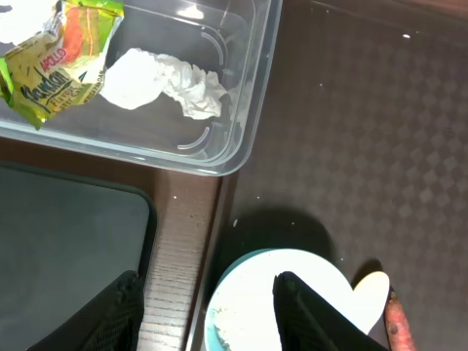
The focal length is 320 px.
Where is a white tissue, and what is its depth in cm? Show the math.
Pixel: (144, 74)
Edge pixels: (107, 73), (219, 98)
Apparent size = sqrt((219 - 107)**2 + (98 - 73)**2) = 115 px
Real size ~ 8.6 cm
Depth = focal length * real size / apparent size = 320 * 8.6 / 115 = 23.9 cm
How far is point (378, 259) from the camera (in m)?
0.295
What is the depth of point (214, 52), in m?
0.273
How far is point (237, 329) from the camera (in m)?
0.270
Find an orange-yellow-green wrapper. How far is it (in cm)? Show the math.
Pixel: (45, 77)
Edge pixels: (38, 33), (93, 96)
Apparent size = sqrt((93 - 38)**2 + (96 - 33)**2) = 84 px
Real size ~ 5.9 cm
Depth = focal length * real size / apparent size = 320 * 5.9 / 84 = 22.5 cm
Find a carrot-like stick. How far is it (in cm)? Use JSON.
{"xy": [398, 328], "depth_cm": 28.3}
